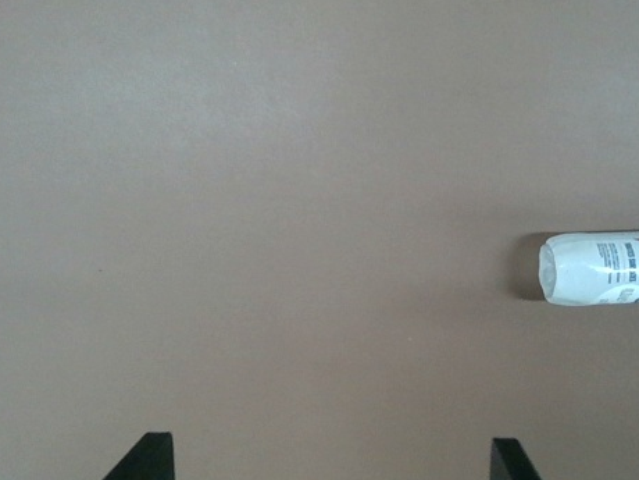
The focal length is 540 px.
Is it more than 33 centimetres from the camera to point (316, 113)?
yes
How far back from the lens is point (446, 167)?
56.6 centimetres
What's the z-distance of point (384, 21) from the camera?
54.7 centimetres
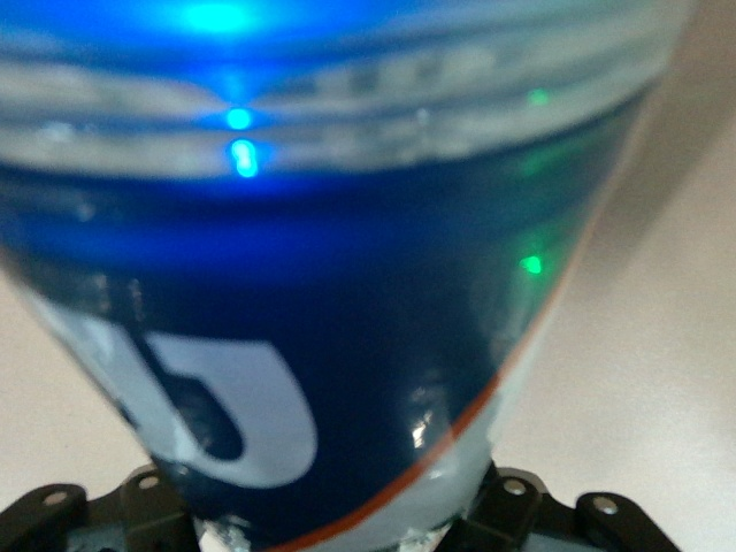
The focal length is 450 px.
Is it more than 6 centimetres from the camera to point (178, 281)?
yes
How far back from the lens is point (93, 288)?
10.7 centimetres
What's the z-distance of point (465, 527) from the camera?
8.8 centimetres
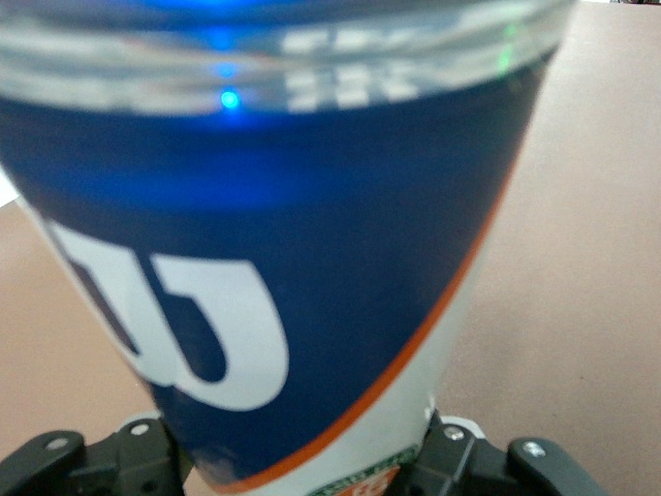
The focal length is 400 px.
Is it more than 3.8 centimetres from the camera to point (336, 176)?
yes
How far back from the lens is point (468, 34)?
17.3 centimetres
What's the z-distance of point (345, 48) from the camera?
9.6 centimetres
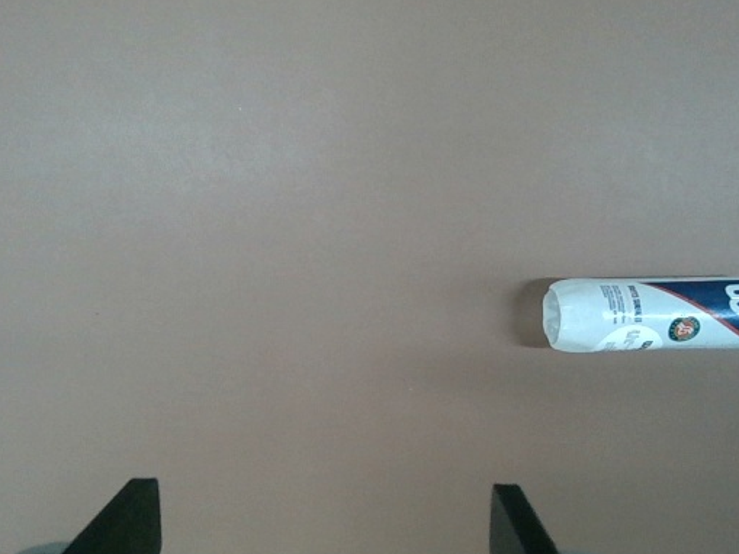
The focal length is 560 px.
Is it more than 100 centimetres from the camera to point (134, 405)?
no
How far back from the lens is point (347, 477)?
63.8 centimetres
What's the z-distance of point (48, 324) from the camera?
61.2 centimetres
